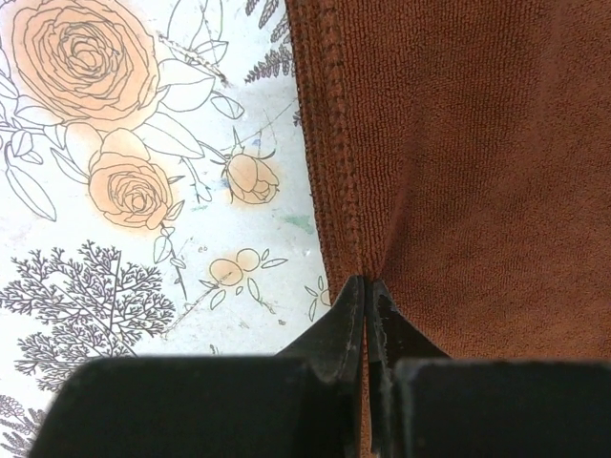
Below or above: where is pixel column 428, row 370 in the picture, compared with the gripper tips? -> Pixel column 428, row 370 appears below the gripper tips in the picture.
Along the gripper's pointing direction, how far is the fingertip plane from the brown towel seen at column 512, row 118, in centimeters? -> Close to 3.8 centimeters.
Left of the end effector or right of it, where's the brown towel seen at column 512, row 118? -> Right, that's it.
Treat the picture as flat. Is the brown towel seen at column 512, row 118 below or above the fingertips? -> In the picture, the brown towel seen at column 512, row 118 is above the fingertips.
